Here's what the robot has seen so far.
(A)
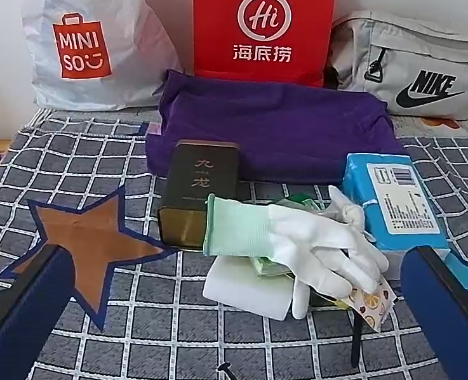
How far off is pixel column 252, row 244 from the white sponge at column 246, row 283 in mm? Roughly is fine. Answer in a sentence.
Measured in 3D, the distance from the white sponge at column 246, row 283 to pixel column 252, row 244 is 41 millimetres.

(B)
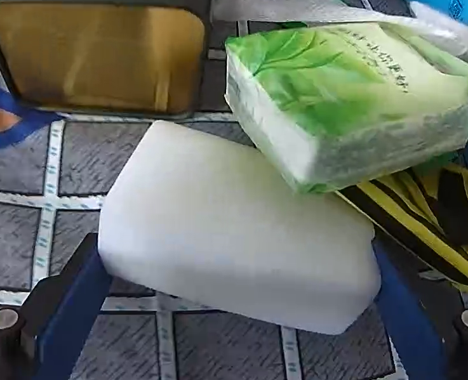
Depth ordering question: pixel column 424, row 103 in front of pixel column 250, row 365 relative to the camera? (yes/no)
Yes

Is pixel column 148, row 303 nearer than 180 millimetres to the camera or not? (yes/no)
Yes

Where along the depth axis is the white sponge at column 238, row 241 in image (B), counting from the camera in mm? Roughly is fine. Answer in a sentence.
The white sponge at column 238, row 241 in image (B) is at a depth of 104 millimetres.

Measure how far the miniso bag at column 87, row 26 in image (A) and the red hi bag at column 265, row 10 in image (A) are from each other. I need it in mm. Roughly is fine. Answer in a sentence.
The distance from the miniso bag at column 87, row 26 in image (A) to the red hi bag at column 265, row 10 in image (A) is 276 millimetres.

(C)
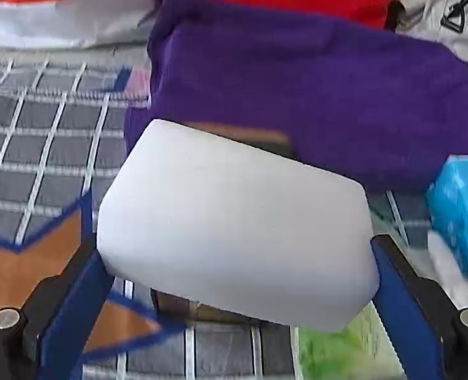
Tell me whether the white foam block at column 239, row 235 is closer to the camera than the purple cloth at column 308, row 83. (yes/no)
Yes

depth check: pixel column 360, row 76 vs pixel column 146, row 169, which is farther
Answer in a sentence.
Of pixel column 360, row 76 and pixel column 146, row 169, the more remote from the camera is pixel column 360, row 76.

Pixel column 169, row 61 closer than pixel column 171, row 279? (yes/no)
No

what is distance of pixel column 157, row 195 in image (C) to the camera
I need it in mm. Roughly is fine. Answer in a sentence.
From the lens, pixel column 157, row 195 in image (C) is about 105 millimetres away.

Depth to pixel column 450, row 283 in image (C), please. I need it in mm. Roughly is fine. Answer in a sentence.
From where the picture was taken, pixel column 450, row 283 in image (C) is about 221 millimetres away.

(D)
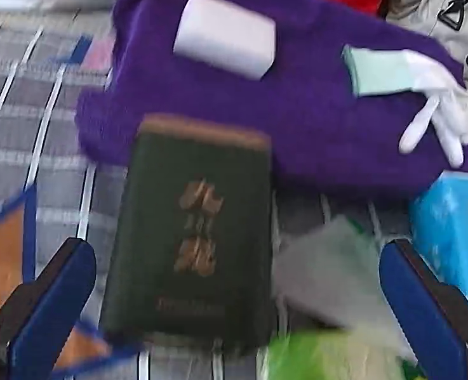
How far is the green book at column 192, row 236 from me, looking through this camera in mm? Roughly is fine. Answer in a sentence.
From the lens, the green book at column 192, row 236 is about 187 millimetres away.

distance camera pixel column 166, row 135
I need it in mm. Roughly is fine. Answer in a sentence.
Pixel column 166, row 135 is at a depth of 212 millimetres.

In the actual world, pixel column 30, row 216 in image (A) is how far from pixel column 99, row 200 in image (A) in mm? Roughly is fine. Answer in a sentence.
Measured point to point, pixel column 30, row 216 in image (A) and pixel column 99, row 200 in image (A) are 92 millimetres apart.

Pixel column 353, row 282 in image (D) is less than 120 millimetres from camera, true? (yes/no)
No

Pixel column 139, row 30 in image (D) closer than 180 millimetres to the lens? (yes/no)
No

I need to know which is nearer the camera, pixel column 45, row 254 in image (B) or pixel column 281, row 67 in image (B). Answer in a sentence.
Pixel column 45, row 254 in image (B) and pixel column 281, row 67 in image (B) differ in depth, and the closer of them is pixel column 281, row 67 in image (B).

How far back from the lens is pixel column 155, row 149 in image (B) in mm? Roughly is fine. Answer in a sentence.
In camera coordinates, pixel column 155, row 149 in image (B) has a depth of 116 millimetres.

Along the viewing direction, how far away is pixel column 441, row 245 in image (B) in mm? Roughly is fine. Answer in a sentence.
Looking through the camera, pixel column 441, row 245 in image (B) is about 118 millimetres away.

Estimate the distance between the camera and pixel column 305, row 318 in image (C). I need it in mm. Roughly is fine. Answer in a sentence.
From the lens, pixel column 305, row 318 in image (C) is about 113 millimetres away.

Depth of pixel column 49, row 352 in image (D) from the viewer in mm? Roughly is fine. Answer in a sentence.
From where the picture was taken, pixel column 49, row 352 in image (D) is about 81 millimetres away.

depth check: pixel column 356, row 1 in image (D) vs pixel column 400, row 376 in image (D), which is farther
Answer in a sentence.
From the camera's viewpoint, the farther of pixel column 356, row 1 in image (D) and pixel column 400, row 376 in image (D) is pixel column 356, row 1 in image (D).

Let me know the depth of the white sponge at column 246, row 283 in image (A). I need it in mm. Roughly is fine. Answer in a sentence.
The distance between the lens and the white sponge at column 246, row 283 in image (A) is 357 millimetres.

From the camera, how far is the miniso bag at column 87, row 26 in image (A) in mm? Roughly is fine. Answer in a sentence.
The miniso bag at column 87, row 26 in image (A) sits 487 millimetres from the camera.

